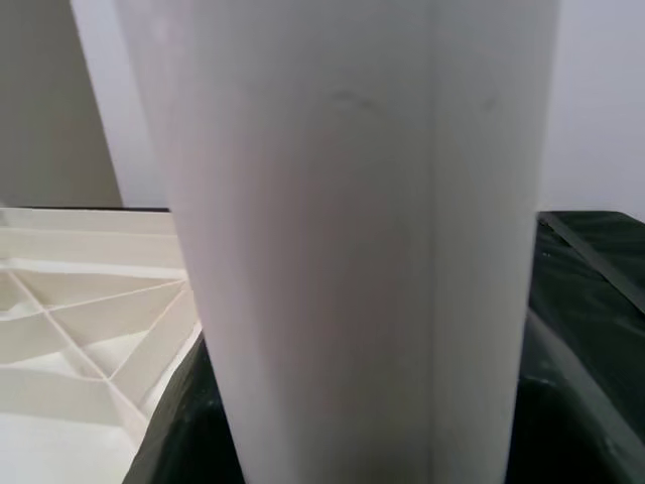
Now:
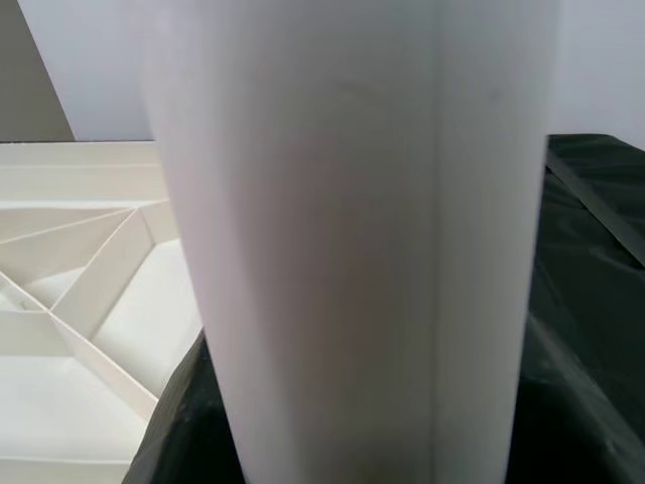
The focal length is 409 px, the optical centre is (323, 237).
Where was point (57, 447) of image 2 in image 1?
out of view
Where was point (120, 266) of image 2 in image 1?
[172, 334]
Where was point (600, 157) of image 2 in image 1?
[613, 233]
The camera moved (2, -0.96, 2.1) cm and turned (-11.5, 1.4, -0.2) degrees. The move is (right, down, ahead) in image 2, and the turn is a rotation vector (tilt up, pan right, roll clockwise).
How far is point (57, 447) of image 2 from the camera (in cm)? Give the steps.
Match in image 1: out of view, so can't triangulate
Estimated depth ≈ 15.9 cm
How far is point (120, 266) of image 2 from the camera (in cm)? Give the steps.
Match in image 1: (172, 334)
Lens distortion: small
Corrected for the turn = (172, 334) rotated by (11.5, -1.4, 0.2) degrees = (165, 250)
Disparity in x = 165 - 120 = 45 px
Pixels from centre = 165 - 323 = -158 px
Depth = (focal length × move right - pixels from centre × move ahead) / disparity = (409 × 2 - (-158) × 2.1) / 45 = (818 - (-331.8)) / 45 = 1149.8 / 45 = 25.6 cm
